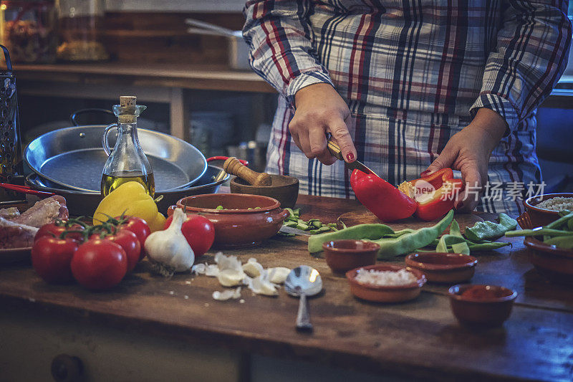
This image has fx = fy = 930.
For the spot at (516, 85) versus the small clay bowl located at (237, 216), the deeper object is the spot at (516, 85).
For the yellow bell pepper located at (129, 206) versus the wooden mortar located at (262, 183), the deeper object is the wooden mortar.
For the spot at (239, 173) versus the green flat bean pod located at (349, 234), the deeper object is the spot at (239, 173).
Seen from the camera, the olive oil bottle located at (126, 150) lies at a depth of 1.43 metres.
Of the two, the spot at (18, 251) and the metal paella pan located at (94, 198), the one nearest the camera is the spot at (18, 251).
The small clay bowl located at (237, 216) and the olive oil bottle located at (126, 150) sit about 0.23 metres from each other.
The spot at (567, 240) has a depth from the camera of 1.21 metres.
